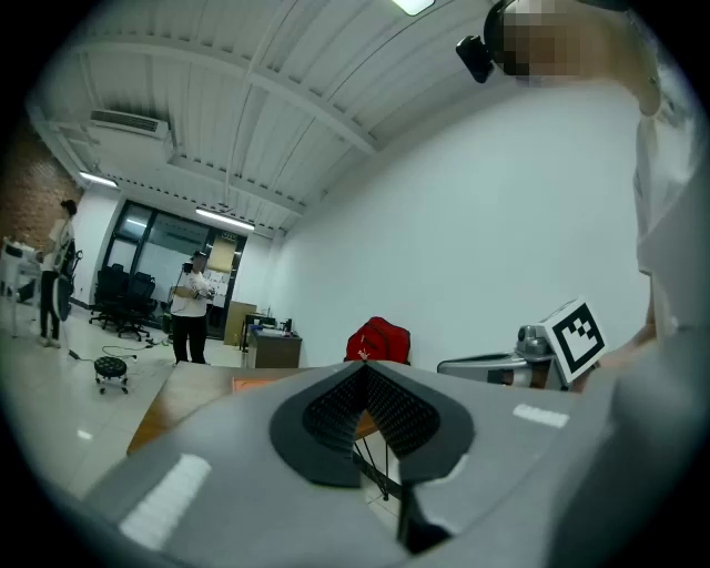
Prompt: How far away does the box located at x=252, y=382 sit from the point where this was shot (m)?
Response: 0.45 m

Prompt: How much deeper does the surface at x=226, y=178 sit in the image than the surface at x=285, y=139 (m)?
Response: 0.31 m

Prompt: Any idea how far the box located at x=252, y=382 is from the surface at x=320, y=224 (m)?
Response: 2.03 m

